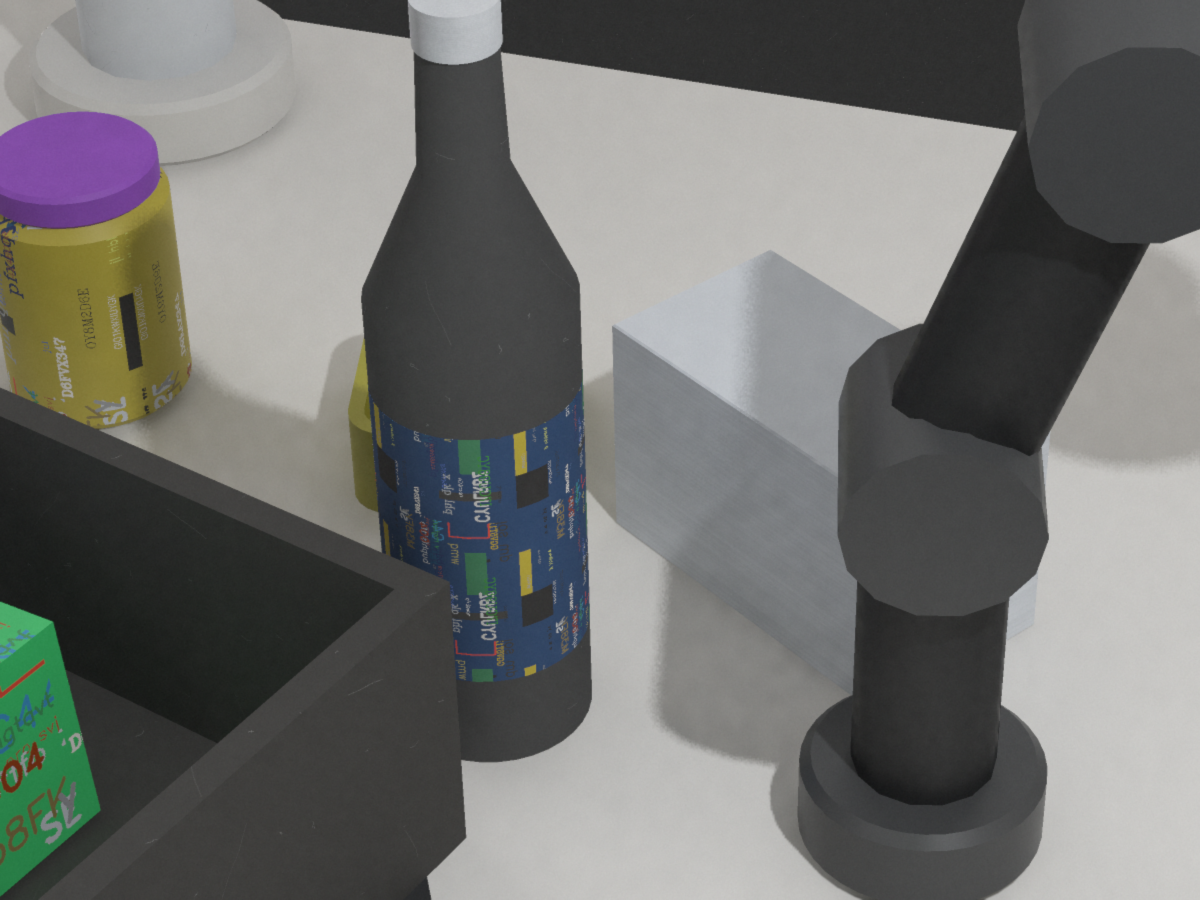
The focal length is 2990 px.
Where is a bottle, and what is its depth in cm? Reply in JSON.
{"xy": [483, 399], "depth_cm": 101.8}
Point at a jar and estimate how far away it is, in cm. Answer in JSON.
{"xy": [90, 269], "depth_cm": 123.7}
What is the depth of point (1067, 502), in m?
1.237
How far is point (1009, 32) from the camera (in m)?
3.135
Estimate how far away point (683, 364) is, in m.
1.149
